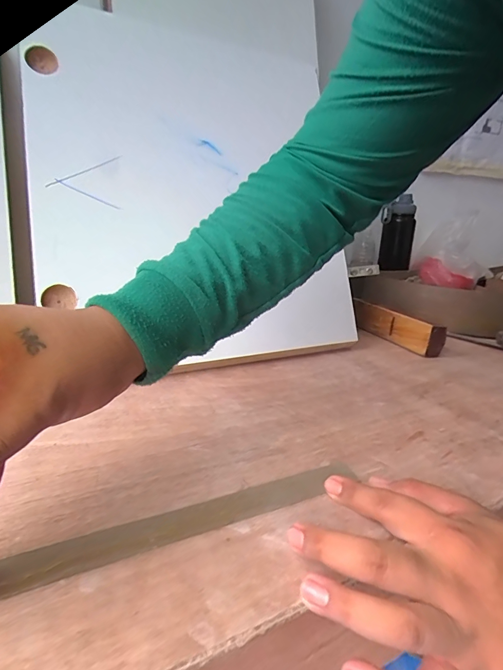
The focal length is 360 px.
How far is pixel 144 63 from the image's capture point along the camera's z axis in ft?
1.189

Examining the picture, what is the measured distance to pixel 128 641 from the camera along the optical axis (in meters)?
0.182

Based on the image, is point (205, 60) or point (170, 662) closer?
point (170, 662)

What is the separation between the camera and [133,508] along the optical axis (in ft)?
0.842

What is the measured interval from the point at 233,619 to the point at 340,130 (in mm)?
317

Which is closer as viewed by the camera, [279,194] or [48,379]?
[48,379]

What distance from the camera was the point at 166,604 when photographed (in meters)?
0.200

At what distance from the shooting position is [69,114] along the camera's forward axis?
0.925ft

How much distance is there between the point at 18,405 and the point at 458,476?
323 millimetres

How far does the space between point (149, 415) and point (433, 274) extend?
0.900 m

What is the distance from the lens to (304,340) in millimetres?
521

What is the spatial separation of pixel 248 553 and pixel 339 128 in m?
0.299

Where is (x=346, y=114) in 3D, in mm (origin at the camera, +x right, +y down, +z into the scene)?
(70, -163, 259)

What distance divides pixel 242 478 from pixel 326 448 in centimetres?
8.6

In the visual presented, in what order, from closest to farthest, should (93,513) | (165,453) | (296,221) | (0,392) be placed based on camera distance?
(0,392) → (93,513) → (296,221) → (165,453)

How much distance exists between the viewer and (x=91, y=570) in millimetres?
212

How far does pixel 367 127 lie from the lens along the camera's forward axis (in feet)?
0.844

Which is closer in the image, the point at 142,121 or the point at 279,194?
the point at 279,194

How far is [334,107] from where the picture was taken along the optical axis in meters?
0.262

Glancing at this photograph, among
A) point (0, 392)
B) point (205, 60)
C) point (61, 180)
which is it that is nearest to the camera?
point (0, 392)

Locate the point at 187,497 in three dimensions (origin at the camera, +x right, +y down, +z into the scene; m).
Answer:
(-0.047, 0.116, 0.270)

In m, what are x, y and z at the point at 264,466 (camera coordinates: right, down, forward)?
(0.010, 0.107, 0.308)

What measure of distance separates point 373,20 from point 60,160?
0.308m
